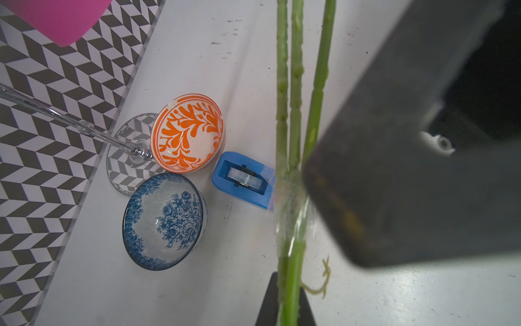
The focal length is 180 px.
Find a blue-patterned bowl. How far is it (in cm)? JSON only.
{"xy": [165, 219], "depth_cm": 27.9}
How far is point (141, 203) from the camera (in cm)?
26.8
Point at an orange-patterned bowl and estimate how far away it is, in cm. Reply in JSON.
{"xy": [187, 132], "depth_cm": 29.1}
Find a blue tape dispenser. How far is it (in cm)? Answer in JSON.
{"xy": [242, 181], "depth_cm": 24.5}
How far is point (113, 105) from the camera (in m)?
0.39
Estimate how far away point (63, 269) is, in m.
0.32
